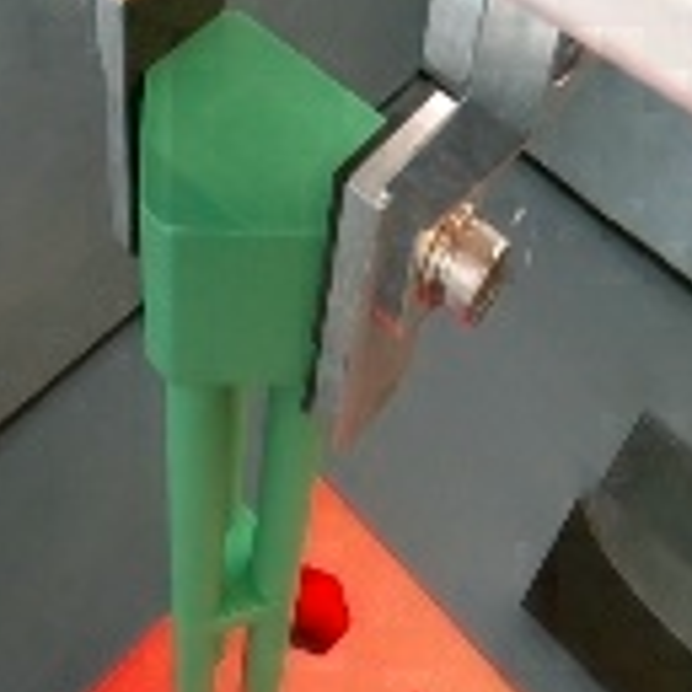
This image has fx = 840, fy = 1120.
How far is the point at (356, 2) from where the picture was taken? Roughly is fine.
62 cm
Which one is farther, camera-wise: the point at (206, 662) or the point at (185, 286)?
The point at (206, 662)
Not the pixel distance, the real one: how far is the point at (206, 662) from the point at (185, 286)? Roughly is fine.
10 cm
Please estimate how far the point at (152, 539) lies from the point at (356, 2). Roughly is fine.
33 cm
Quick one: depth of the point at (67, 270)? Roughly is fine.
47 cm
